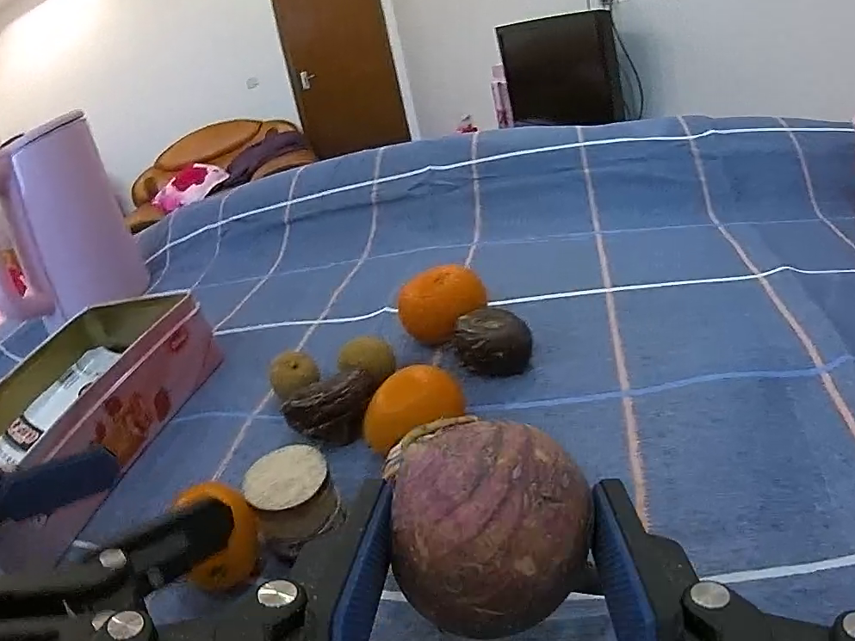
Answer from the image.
Operator: Robot gripper fingers open to 7.3 centimetres: is the round purple-brown fruit at (489, 502) narrow enough to fit between them?
Robot: Yes.
Operator: The round purple-brown fruit at (489, 502) is where the orange at (431, 304) needs to go. Does it have to move closer to the camera or farther from the camera?
Robot: Closer.
Operator: The round purple-brown fruit at (489, 502) remains still. In the picture, must the orange at (431, 304) travel down or up to get to it?
Robot: Down.
